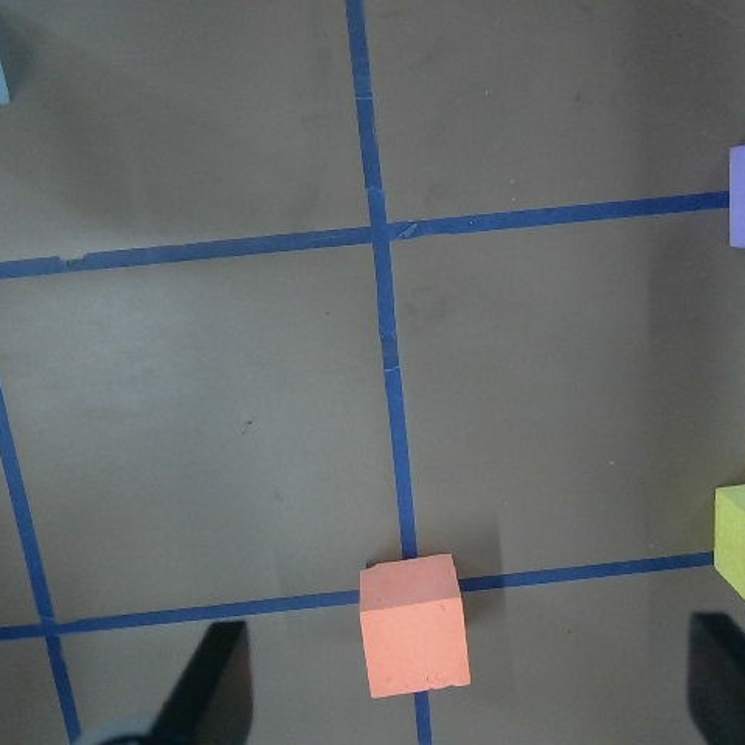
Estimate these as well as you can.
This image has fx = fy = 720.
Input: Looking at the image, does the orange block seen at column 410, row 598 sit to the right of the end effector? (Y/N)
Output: N
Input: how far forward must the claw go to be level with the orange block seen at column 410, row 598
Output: Estimated 262 millimeters.
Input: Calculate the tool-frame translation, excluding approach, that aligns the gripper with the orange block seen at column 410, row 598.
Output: Move 13 millimeters to the left and 107 millimeters down.
